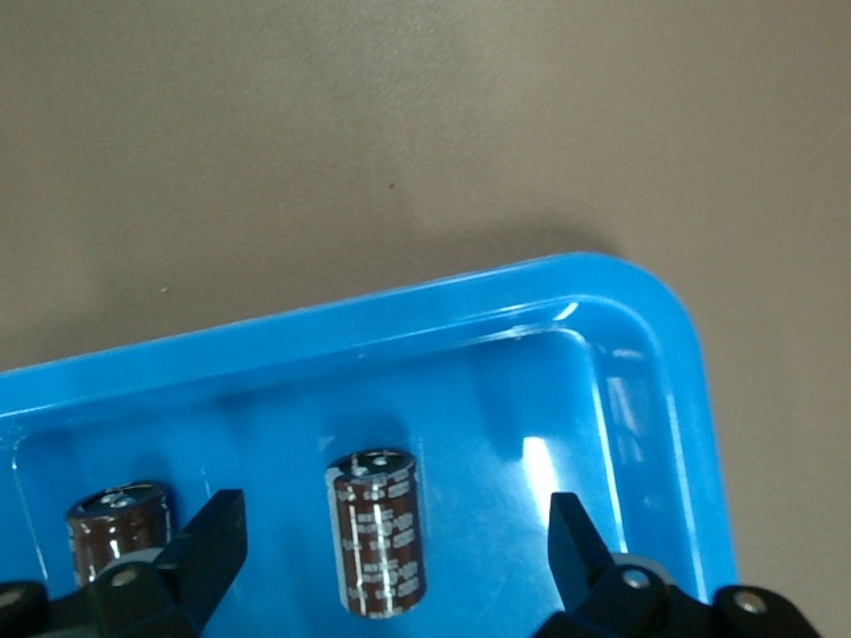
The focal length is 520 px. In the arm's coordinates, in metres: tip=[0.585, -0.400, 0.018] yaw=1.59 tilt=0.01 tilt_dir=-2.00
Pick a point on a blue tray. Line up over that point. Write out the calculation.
Blue tray: at (529, 379)
Going straight down, the gripper lands at: (397, 519)
Error right in the picture ≈ 0.047 m
Error up in the picture ≈ 0.040 m
Picture right, in the arm's axes = (cos(yaw), sin(yaw)) = (cos(1.59), sin(1.59)) = (-0.019, 1.000)
Picture up, in the arm's axes = (-sin(yaw), cos(yaw)) = (-1.000, -0.019)
Move = error right × picture right + error up × picture up = 0.047 × (-0.019, 1.000) + 0.040 × (-1.000, -0.019) = (-0.041, 0.046) m
New position = tip + move = (0.585, -0.400) + (-0.041, 0.046) = (0.544, -0.354) m
Distance to move = √((-0.041)² + 0.046²) = 0.062 m
Lined up to begin with (within 0.02 m)? 0.062 ≥ 0.02, so no
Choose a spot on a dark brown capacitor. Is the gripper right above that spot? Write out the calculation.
Dark brown capacitor: at (370, 484)
Going straight down, the gripper lands at: (397, 519)
Error right in the picture ≈ -0.007 m
Error up in the picture ≈ 0.014 m
Picture right, in the arm's axes = (cos(yaw), sin(yaw)) = (cos(1.59), sin(1.59)) = (-0.019, 1.000)
Picture up, in the arm's axes = (-sin(yaw), cos(yaw)) = (-1.000, -0.019)
Move = error right × picture right + error up × picture up = -0.007 × (-0.019, 1.000) + 0.014 × (-1.000, -0.019) = (-0.014, -0.007) m
New position = tip + move = (0.585, -0.400) + (-0.014, -0.007) = (0.571, -0.407) m
Distance to move = √((-0.014)² + (-0.007)²) = 0.016 m
Lined up (within 0.02 m)? 0.016 < 0.02, so yes
